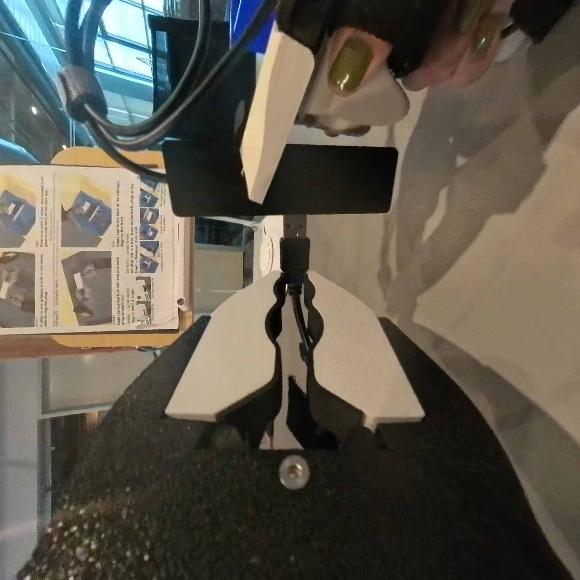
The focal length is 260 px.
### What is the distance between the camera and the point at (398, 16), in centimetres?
Its depth is about 7.7 cm.

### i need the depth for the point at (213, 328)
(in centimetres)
The point at (213, 328) sits about 9.0 cm away.

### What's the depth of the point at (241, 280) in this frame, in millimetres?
The camera is 4004 mm from the point at (241, 280).

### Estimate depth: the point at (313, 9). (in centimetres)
Roughly 7.7 cm.

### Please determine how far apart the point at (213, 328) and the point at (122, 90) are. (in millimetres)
Estimated: 6299 mm.

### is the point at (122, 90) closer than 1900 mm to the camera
No

